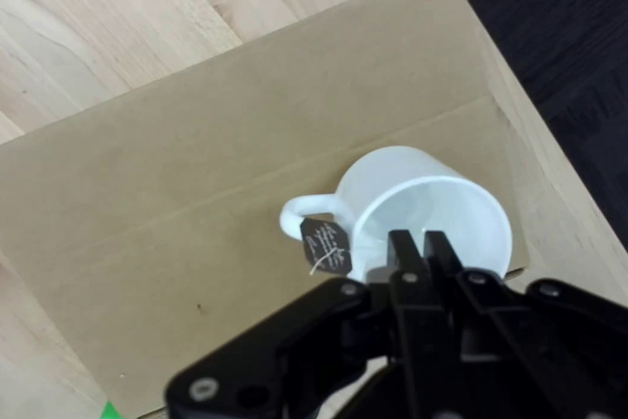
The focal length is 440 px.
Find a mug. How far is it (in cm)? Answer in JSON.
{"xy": [407, 205], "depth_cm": 28.2}
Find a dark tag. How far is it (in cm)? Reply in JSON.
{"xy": [325, 236], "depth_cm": 20.8}
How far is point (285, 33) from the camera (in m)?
0.25
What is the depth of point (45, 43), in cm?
31.5
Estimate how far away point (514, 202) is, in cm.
30.0
